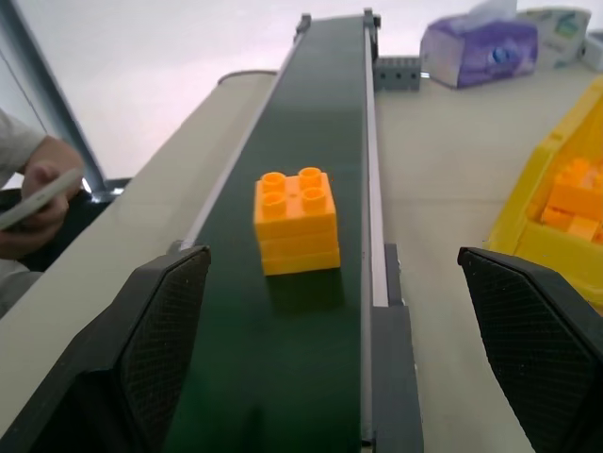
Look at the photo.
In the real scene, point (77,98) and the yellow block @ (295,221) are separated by 101.2 cm, point to point.
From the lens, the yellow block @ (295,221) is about 14.5 cm away.
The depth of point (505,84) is 48.1 cm.
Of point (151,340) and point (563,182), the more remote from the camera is point (563,182).
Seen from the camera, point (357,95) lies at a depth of 30.9 cm.
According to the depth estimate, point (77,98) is 92.6 cm from the camera.
